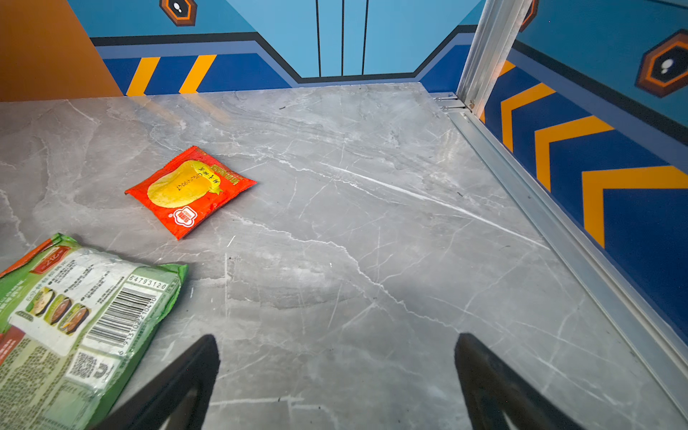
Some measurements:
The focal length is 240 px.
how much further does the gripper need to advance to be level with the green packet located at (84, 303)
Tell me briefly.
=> 0.056 m more.
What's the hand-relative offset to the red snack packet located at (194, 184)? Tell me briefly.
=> That's 0.143 m left, 0.002 m up and 0.161 m forward.
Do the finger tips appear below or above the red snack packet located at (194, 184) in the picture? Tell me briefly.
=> The finger tips appear below the red snack packet located at (194, 184) in the picture.
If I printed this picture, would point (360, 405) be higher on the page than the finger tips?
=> No.
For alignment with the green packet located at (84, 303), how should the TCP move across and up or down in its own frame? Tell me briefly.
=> Move the gripper 0.173 m left and 0.039 m down.
